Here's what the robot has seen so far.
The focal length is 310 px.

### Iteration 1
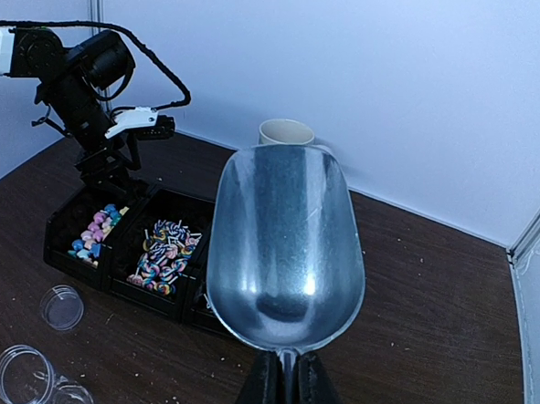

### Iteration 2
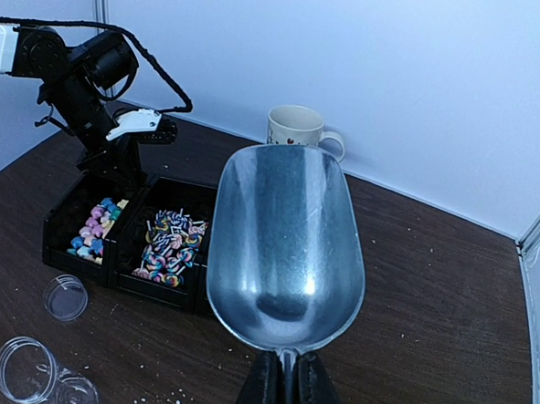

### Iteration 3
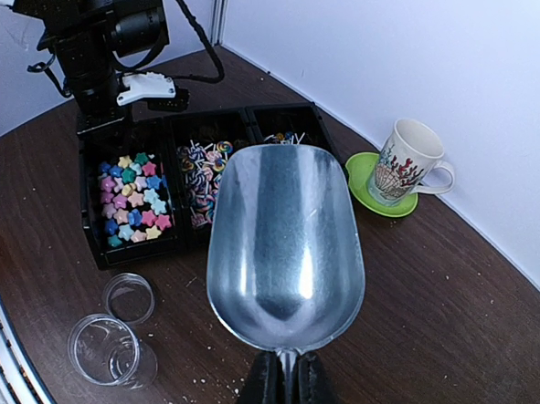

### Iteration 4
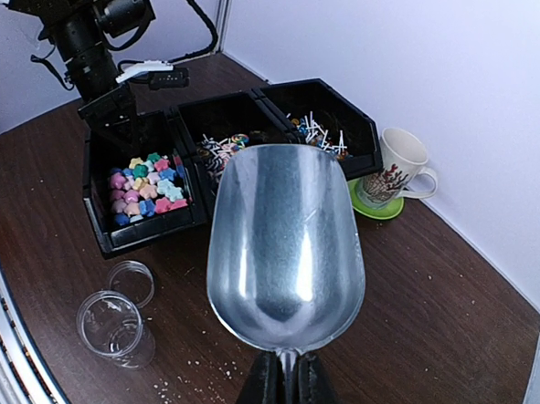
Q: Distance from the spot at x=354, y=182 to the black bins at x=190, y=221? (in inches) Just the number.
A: 14.3
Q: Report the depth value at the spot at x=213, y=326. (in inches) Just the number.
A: 14.8
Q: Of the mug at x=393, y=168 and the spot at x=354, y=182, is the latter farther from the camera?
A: Yep.
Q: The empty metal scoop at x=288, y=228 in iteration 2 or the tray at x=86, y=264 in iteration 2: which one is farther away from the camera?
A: tray
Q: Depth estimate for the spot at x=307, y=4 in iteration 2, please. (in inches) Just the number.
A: 19.0
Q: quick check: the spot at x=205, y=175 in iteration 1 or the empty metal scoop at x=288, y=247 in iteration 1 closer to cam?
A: empty metal scoop at x=288, y=247 in iteration 1
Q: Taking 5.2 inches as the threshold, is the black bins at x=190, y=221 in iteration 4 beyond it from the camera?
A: Yep.
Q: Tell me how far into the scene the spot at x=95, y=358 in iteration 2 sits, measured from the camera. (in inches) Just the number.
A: 12.0
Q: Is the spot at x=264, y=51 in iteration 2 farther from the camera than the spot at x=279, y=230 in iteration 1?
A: Yep.
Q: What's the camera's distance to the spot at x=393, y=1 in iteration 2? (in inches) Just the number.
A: 16.4
